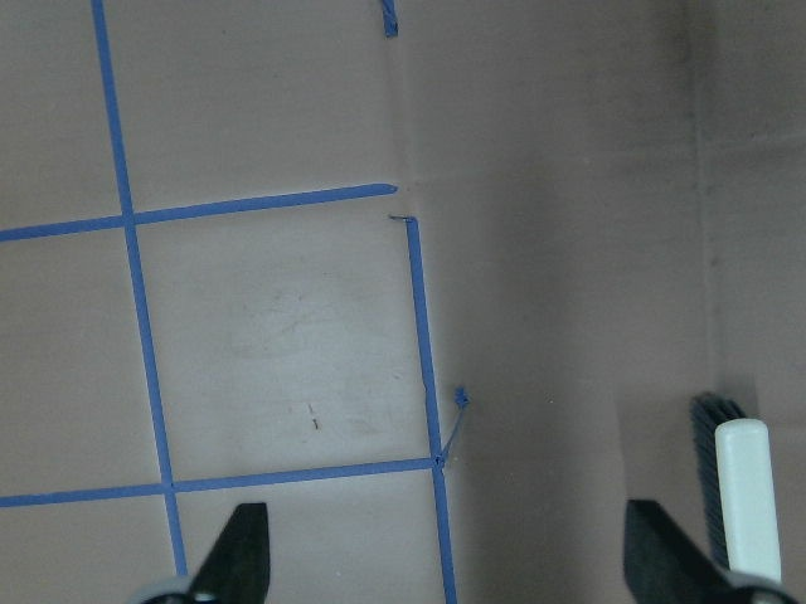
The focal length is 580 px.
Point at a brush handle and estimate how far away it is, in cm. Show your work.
Location: (743, 439)
Endpoints: (739, 419), (755, 574)
Span in pixels = √((755 - 739)² + (574 - 419)²) = 156 px
Actual span ≈ 12.3 cm
Distance = focal length × actual span / span in pixels = 580 × 12.3 / 156 = 45.7 cm
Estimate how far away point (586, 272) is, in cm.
49.0
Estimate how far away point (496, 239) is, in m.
0.491
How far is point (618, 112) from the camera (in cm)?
47.7
